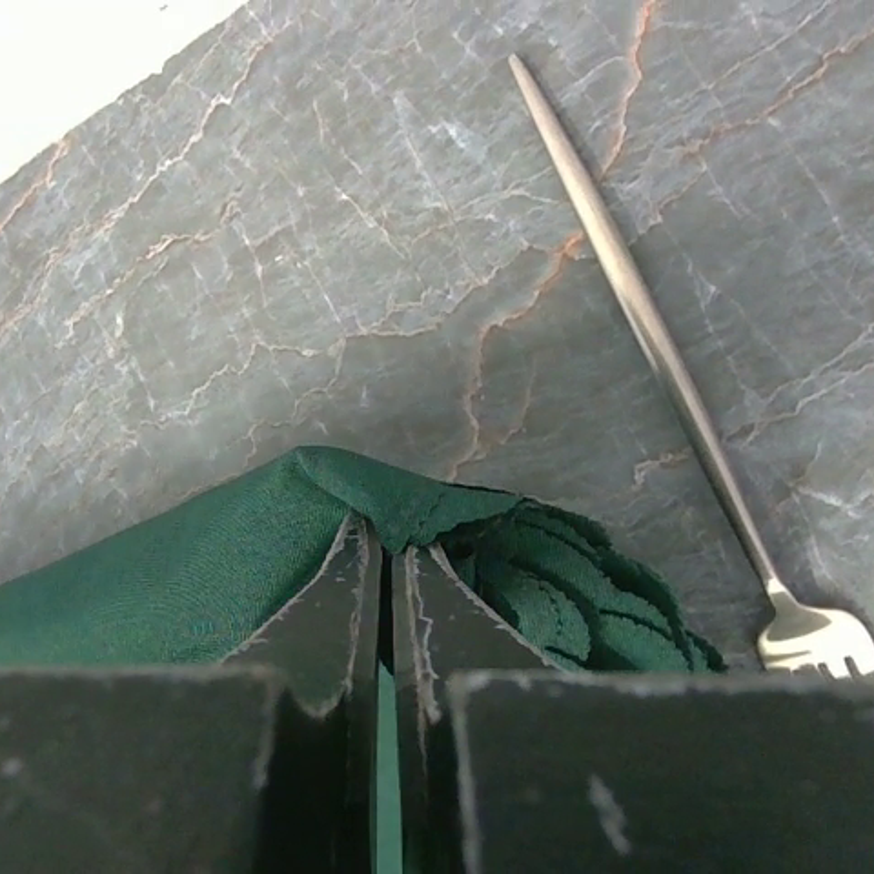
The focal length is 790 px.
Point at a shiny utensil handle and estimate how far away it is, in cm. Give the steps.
Pixel: (609, 244)
Edges: (516, 56), (778, 591)
Span in the image = sqrt((778 - 516)^2 + (591 - 56)^2) = 596 px
Physical span ≈ 16.2 cm
Depth = focal length * physical span / span in the image = 790 * 16.2 / 596 = 21.5 cm
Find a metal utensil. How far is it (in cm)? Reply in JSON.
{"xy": [813, 638], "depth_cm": 19.8}
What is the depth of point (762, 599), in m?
0.206
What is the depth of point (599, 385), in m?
0.223
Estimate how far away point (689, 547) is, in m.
0.214
